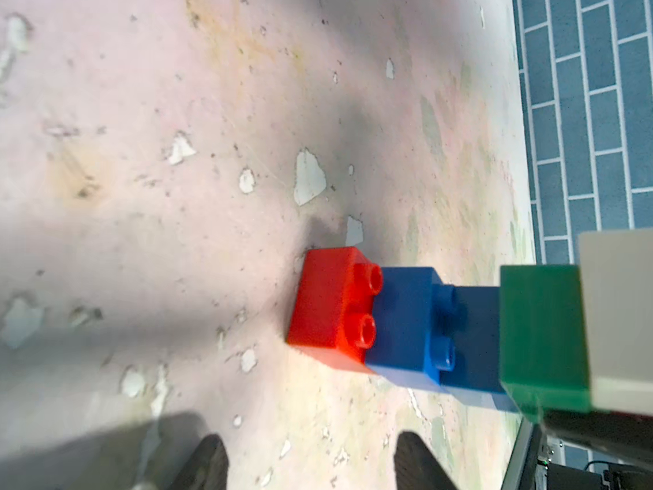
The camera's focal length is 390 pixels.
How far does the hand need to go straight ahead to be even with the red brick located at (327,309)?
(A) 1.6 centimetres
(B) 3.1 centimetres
(B)
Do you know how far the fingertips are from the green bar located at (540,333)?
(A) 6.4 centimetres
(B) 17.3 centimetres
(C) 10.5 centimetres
(A)
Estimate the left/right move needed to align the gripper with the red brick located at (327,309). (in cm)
0.5 centimetres right
